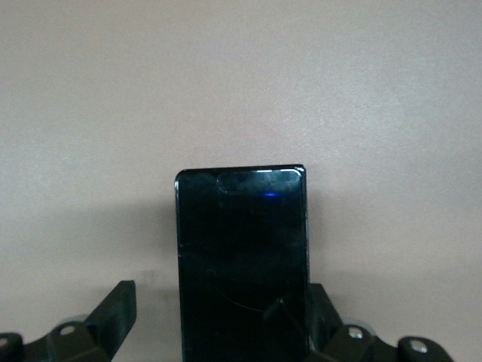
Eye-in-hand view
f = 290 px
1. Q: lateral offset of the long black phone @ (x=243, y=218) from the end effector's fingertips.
Right 1.1 centimeters.
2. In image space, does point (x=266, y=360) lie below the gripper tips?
Yes.
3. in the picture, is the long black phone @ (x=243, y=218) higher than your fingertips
Yes.
